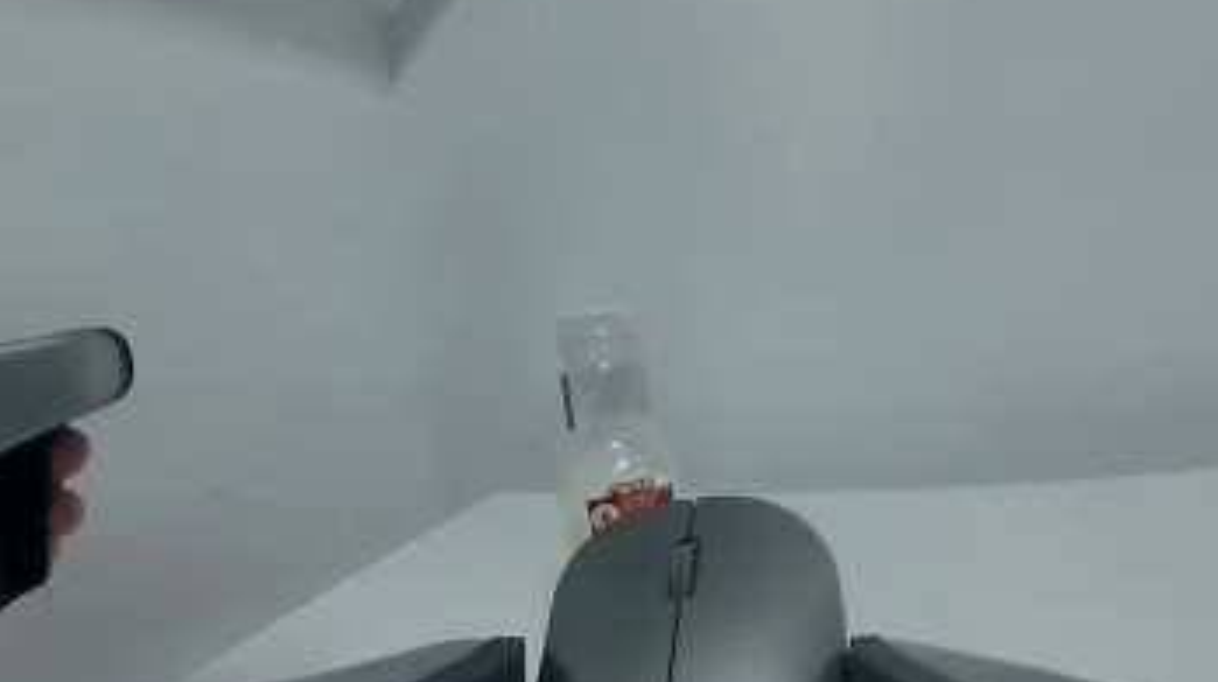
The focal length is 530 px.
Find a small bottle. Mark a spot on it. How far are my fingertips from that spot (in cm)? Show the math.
Where the fingertips would meet: pixel (641, 635), depth ≈ 10.7 cm
Small bottle: pixel (617, 466), depth ≈ 24.5 cm
Ahead = object depth − fingertip depth = 24.5 − 10.7 = 13.8 cm
Right of the fingertips ≈ -2.0 cm
Down from the fingertips ≈ -1.6 cm
Straight-line distance = √(ahead² + right² + down²) = √(13.8² + (-2.0)² + (-1.6)²) = 14.0 cm
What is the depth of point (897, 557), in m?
0.38
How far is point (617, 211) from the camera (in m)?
0.72
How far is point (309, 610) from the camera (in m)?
0.37
